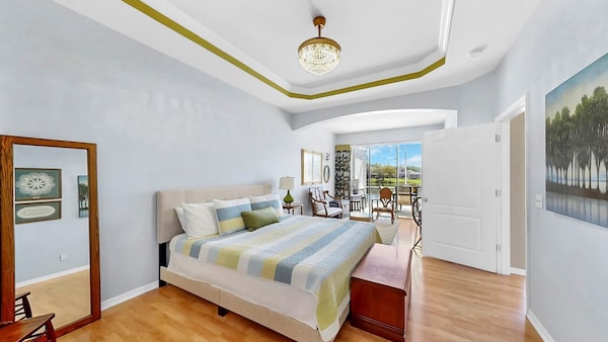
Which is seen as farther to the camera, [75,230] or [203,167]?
[203,167]

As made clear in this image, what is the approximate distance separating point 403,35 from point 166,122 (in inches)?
121

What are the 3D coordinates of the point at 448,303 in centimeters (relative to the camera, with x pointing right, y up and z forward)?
(148, -135, 226)

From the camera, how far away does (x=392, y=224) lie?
18.3ft

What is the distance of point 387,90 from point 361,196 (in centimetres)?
428

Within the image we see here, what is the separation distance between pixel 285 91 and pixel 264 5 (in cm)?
190

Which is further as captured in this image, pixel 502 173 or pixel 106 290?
pixel 502 173

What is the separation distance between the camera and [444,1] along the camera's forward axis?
210 centimetres

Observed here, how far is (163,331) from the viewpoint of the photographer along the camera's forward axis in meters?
1.96

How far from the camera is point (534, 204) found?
6.40 feet

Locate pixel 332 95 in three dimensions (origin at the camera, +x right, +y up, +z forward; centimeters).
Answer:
(54, 137, 414)

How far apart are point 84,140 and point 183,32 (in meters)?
1.45

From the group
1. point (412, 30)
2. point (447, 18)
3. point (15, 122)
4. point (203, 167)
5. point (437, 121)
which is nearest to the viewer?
point (15, 122)

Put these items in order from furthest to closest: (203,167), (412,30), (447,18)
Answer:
(203,167)
(412,30)
(447,18)

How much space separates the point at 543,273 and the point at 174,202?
147 inches

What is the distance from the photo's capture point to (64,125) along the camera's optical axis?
2088 mm

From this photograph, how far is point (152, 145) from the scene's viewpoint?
272 cm

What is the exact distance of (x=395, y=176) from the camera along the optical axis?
285 inches

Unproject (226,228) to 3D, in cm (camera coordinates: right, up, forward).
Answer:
(-94, -70, 277)

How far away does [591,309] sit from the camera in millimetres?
1276

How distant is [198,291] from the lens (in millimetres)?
2348

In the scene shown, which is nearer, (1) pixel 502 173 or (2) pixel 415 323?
(2) pixel 415 323

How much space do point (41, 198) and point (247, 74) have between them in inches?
101
